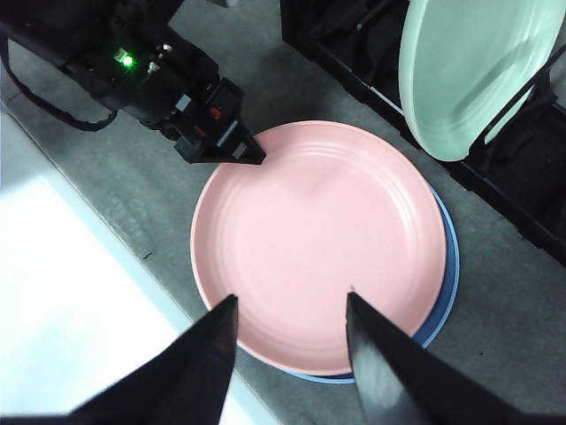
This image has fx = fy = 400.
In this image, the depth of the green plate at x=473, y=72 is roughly 34.2 cm.
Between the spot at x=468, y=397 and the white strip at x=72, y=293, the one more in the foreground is the spot at x=468, y=397.
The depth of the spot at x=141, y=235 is 35.5 cm.
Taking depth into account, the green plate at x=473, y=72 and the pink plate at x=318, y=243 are 19.7 cm apart.
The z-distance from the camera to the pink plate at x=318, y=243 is 33.9 cm.
